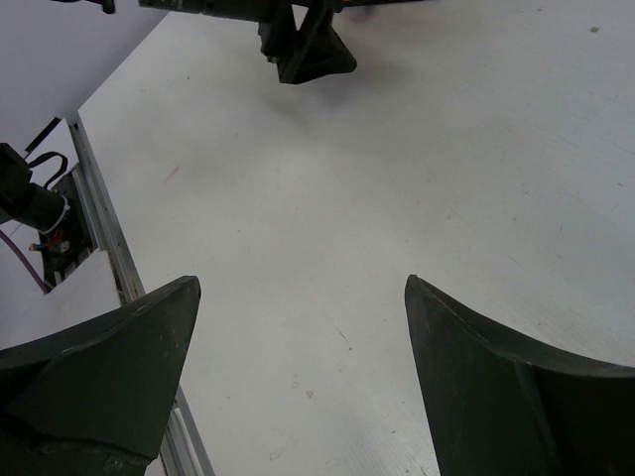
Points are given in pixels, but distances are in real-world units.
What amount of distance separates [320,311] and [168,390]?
0.217m

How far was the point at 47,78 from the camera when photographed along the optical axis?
744 mm

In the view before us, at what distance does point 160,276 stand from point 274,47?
27.7 cm

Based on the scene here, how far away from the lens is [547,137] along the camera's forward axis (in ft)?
0.984

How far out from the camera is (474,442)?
85mm

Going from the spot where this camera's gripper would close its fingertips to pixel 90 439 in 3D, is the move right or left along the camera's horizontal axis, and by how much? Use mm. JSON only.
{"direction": "left", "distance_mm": 41}

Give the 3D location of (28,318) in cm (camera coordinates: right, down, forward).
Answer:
(-41.4, 10.7, 54.9)

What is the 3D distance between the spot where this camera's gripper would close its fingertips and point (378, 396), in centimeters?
16.9

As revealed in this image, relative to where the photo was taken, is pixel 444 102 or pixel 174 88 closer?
pixel 444 102

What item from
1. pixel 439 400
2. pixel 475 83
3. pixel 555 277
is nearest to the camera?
pixel 439 400

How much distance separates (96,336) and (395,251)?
26.1 centimetres

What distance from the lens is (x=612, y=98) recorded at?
0.288 metres

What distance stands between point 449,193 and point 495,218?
4.3 centimetres

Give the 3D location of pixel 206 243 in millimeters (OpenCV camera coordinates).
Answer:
(-124, -1, 434)

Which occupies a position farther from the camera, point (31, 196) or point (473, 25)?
point (31, 196)

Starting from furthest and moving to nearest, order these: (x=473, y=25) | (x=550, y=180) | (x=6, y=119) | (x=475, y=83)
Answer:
1. (x=6, y=119)
2. (x=473, y=25)
3. (x=475, y=83)
4. (x=550, y=180)

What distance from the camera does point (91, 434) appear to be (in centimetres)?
8.0

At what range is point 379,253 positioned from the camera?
32.8cm

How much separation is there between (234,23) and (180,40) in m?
0.133

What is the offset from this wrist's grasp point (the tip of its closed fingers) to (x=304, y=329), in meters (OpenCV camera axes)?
(-0.005, 0.057, 0.182)

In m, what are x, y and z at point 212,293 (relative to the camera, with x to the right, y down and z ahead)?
(-0.108, 0.051, 0.399)

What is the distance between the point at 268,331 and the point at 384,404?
0.400 feet

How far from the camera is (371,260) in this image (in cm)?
32.9

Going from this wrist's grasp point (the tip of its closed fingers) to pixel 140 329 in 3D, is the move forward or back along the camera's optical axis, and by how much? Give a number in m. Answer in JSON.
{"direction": "back", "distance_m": 0.048}

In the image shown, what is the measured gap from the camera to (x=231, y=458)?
314mm

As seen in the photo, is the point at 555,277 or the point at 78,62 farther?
the point at 78,62

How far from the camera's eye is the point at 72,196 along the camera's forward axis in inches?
24.35
